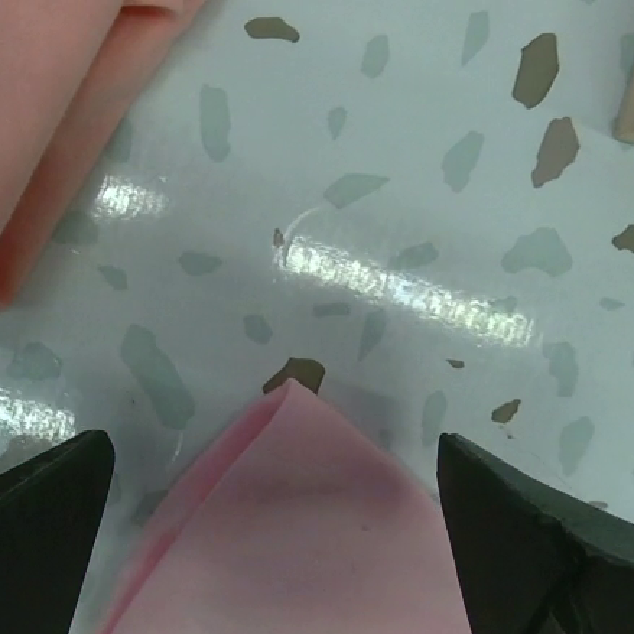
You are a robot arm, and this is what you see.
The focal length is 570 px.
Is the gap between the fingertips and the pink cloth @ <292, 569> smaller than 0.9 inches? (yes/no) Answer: No.
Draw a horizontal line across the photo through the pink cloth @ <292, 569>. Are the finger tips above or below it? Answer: Above.
